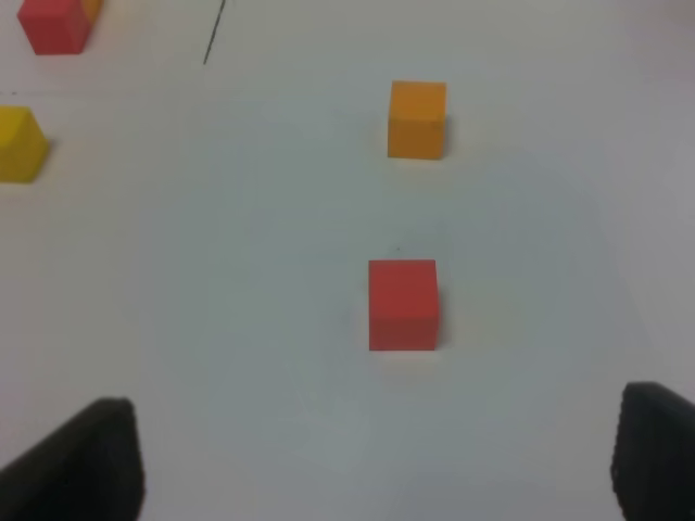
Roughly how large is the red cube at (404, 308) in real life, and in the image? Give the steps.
Physical span ≈ 5.4 cm
Edge pixels: (404, 259), (404, 350)
Span in the image = 350 − 259 = 91 px
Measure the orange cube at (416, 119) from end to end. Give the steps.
Physical span ≈ 5.6 cm
Edge pixels: (415, 157), (419, 81)
Span in the image = √((419 − 415)² + (157 − 81)²) = 76 px
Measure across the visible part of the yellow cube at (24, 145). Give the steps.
Physical span ≈ 5.4 cm
Edge pixels: (24, 107), (24, 182)
Span in the image = 182 − 107 = 75 px
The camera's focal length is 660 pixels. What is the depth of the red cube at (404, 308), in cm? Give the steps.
Depth = focal length × physical span / span in the image = 660 × 5.4 / 91 = 39.2 cm
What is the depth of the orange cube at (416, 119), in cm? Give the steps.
Depth = focal length × physical span / span in the image = 660 × 5.6 / 76 = 48.6 cm
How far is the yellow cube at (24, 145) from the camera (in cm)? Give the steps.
Depth = focal length × physical span / span in the image = 660 × 5.4 / 75 = 47.5 cm
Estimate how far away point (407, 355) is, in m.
0.399
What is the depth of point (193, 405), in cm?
37.7
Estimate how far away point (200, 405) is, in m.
0.377
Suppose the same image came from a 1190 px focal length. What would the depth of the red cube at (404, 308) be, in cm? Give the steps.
Depth = focal length × physical span / span in the image = 1190 × 5.4 / 91 = 70.6 cm
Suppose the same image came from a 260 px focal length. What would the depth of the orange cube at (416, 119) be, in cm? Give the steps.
Depth = focal length × physical span / span in the image = 260 × 5.6 / 76 = 19.2 cm
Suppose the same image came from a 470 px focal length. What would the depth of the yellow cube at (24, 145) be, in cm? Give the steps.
Depth = focal length × physical span / span in the image = 470 × 5.4 / 75 = 33.8 cm
